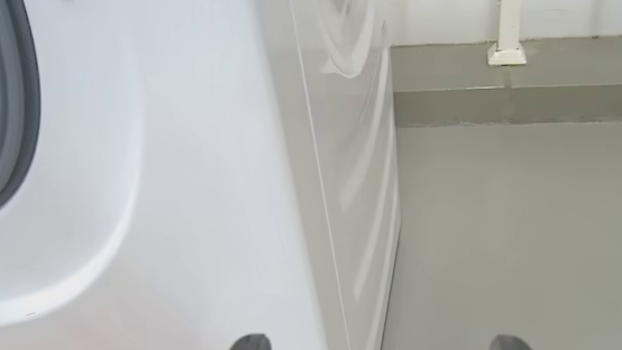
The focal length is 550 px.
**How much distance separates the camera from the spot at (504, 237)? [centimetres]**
It's 80 centimetres away.

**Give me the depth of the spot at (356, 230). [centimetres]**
It's about 48 centimetres away.

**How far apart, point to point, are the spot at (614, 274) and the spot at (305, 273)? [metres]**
Somewhere around 0.54 metres.

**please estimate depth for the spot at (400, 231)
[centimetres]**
The spot at (400, 231) sits about 83 centimetres away.

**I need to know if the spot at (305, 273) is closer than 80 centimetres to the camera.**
Yep

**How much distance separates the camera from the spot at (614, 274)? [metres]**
Close to 0.69 metres.

